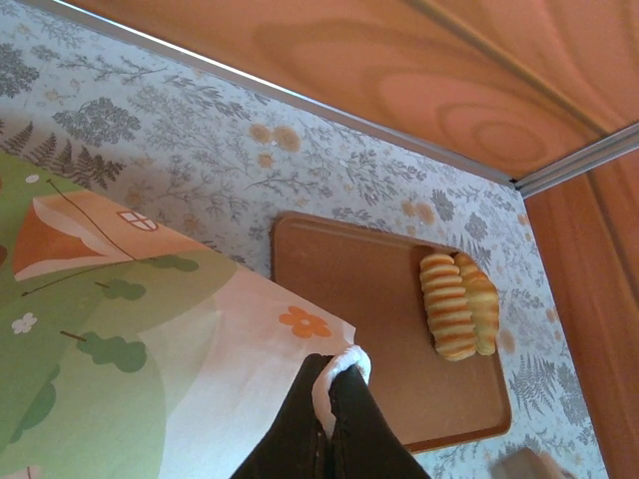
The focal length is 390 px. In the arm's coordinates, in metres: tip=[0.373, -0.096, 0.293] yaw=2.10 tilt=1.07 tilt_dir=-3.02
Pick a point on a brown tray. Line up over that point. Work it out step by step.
Brown tray: pixel (357, 271)
Spot straight below the gripper: (189, 402)
Gap right in the image ≈ 0.245 m
Gap up in the image ≈ 0.177 m
Image right, in the arm's axes = (cos(yaw), sin(yaw)) = (cos(2.10), sin(2.10)) = (-0.505, 0.863)
Image up, in the arm's axes = (-sin(yaw), cos(yaw)) = (-0.863, -0.505)
Move = gap right * image right + gap up * image up = 0.245 * (-0.505, 0.863) + 0.177 * (-0.863, -0.505) = (-0.276, 0.122) m
Target = tip + move = (0.373, -0.096) + (-0.276, 0.122) = (0.097, 0.026) m
Distance to move = sqrt((-0.276)^2 + 0.122^2) = 0.302 m
Lined up before the move (within 0.02 m)? 0.302 >= 0.02, so no
